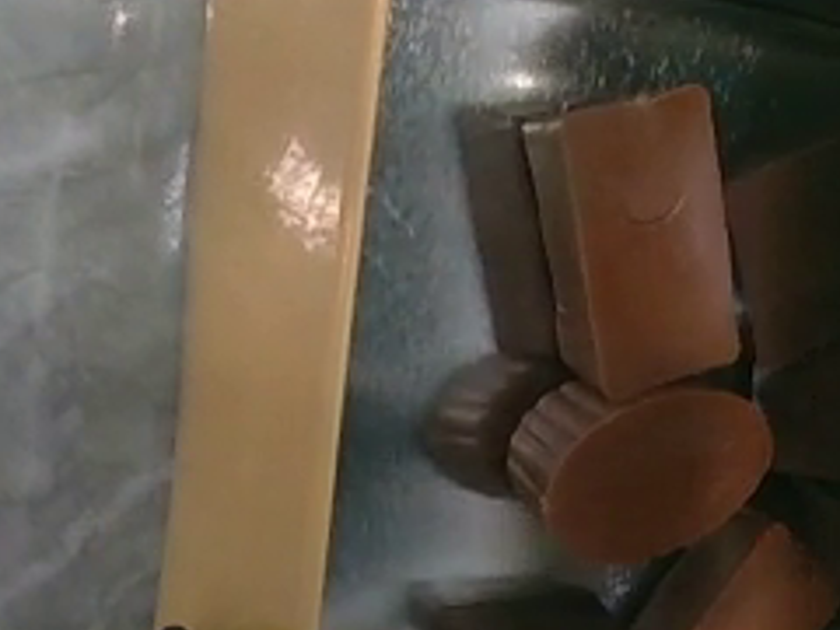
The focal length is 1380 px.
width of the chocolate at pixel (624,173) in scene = 0.02 metres
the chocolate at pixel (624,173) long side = 0.03 metres
